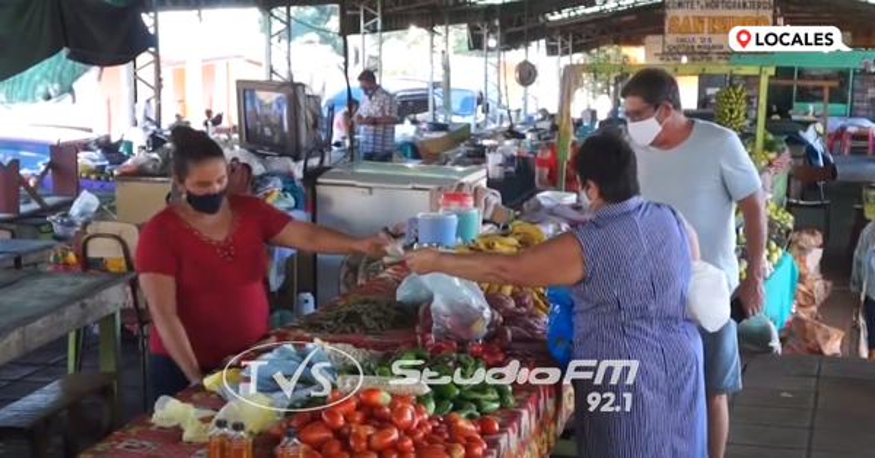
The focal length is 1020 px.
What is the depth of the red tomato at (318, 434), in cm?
245.5
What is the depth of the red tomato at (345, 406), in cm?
253.5
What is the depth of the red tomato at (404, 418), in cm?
254.5
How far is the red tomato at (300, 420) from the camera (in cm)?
253.1
